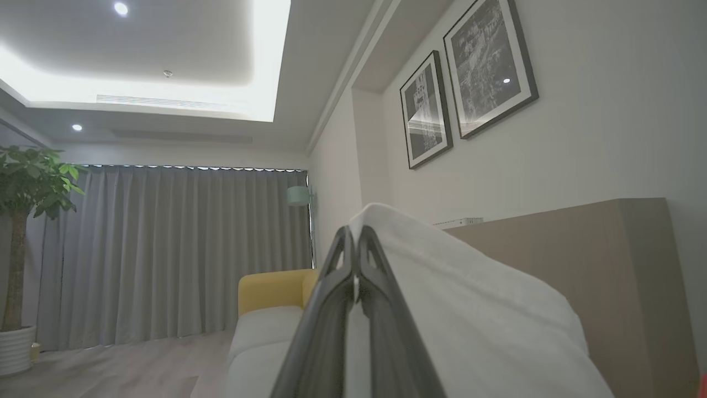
quick q: the point at (x=328, y=177) under 1 m from the cam? Answer yes or no.
No
Please tell me the depth of the point at (x=111, y=140) as seen from the camera. In meters, please. No need to be exact.
Looks like 3.3 m.
How far into the scene is the point at (x=605, y=114), counting from the camera? In meters, please. No need to be exact.
It's about 0.8 m away.
Estimate depth: the point at (x=587, y=281). In meters, please. No need to be exact.
It's about 0.7 m away.
Find the depth of the point at (x=202, y=165). In meters, please. No need to be exact.
Approximately 3.6 m.
Which is closer to where the photo was taken from, the point at (x=644, y=51) or the point at (x=334, y=105)?
It's the point at (x=644, y=51).
